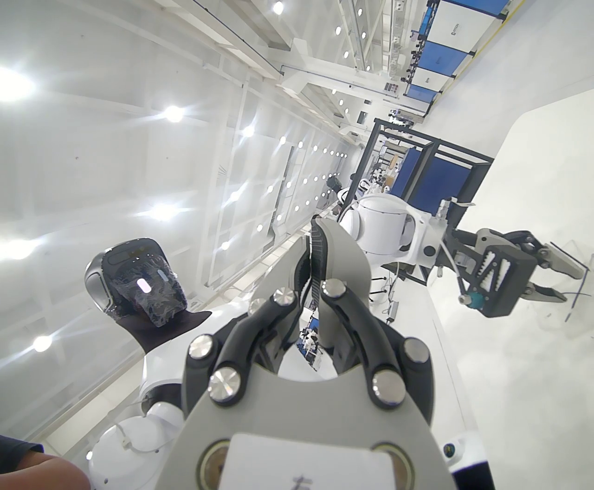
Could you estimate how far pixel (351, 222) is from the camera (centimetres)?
35.0 centimetres
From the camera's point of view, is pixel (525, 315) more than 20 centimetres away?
Yes
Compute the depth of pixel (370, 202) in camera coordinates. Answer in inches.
13.5 inches
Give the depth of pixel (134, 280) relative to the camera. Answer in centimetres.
48.5 centimetres
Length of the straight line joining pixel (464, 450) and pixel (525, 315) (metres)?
0.629 metres
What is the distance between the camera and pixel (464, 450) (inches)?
25.0 inches
